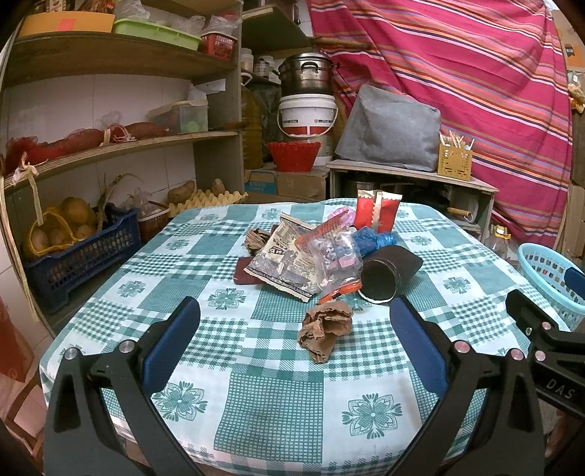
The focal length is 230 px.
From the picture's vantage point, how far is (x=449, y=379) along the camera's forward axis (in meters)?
0.05

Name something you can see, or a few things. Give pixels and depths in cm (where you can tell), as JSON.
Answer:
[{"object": "clear plastic snack bag", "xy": [336, 260]}, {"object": "black ribbed cup", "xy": [387, 270], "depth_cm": 24.0}, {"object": "white bucket", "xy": [307, 114], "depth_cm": 100.2}, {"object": "green checked table", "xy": [279, 400], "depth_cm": 15.3}, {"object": "crumpled brown paper", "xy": [326, 328], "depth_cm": 19.3}, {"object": "red packet", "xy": [378, 216], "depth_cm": 36.9}]

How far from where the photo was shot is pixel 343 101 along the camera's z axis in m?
1.14

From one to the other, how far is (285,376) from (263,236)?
0.23 metres

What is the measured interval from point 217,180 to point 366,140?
2.286ft

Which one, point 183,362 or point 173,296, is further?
point 173,296

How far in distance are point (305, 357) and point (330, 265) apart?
0.11 meters

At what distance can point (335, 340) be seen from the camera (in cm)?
21.2

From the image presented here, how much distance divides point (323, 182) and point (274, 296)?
622 millimetres

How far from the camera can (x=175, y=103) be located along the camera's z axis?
592mm

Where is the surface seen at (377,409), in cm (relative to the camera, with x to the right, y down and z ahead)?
(6.7, 13.7, 13.7)

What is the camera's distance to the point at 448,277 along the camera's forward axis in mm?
291

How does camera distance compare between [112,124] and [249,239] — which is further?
[112,124]

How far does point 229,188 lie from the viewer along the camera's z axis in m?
0.96

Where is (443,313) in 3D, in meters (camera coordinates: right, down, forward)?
(0.180, 0.091, 0.223)

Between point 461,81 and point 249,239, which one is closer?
point 249,239

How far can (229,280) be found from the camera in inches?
12.36

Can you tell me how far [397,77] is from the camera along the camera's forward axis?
94.8cm
